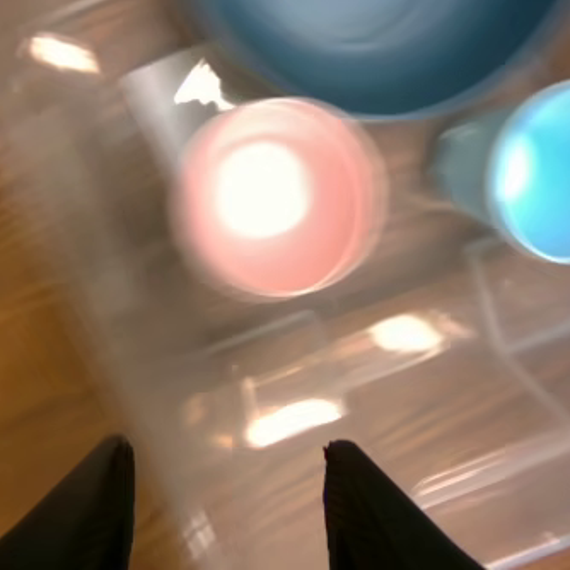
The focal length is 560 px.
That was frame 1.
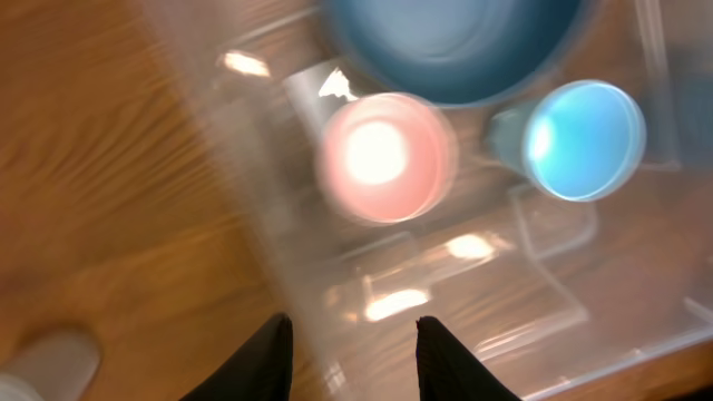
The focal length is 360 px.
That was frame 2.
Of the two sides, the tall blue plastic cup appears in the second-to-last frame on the right.
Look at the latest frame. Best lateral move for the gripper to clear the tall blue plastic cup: left.
